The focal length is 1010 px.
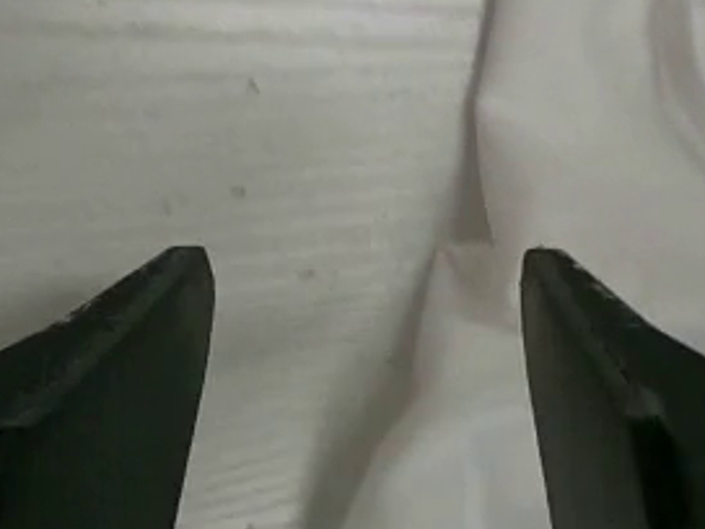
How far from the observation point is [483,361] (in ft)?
0.69

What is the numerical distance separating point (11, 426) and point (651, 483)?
0.05 meters

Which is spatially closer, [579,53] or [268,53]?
[268,53]

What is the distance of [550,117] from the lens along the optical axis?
21.0 cm

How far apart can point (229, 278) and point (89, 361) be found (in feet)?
0.28

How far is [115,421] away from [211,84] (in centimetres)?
8.9

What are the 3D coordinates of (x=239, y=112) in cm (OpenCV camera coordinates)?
(-2.1, -2.8, 18.5)

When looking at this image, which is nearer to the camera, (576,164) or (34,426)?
(34,426)

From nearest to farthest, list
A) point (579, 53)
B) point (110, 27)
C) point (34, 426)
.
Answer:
1. point (34, 426)
2. point (110, 27)
3. point (579, 53)

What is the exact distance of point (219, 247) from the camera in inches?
7.35

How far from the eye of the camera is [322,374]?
19.7 centimetres

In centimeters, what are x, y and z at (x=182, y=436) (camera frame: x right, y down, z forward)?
(-2.3, 2.3, 14.4)

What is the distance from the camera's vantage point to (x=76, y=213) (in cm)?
17.7

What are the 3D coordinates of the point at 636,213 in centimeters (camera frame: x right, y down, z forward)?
(6.3, -1.1, 22.1)

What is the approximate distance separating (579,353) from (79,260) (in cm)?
10.0

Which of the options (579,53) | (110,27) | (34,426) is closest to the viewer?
(34,426)

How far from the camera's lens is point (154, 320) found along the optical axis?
4.90 inches

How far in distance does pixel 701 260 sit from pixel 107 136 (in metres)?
0.14

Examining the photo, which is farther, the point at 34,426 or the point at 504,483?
the point at 504,483

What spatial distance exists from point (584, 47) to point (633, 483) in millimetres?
144

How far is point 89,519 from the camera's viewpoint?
102 mm

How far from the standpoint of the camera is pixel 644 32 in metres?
0.22

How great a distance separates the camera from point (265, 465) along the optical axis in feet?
0.64
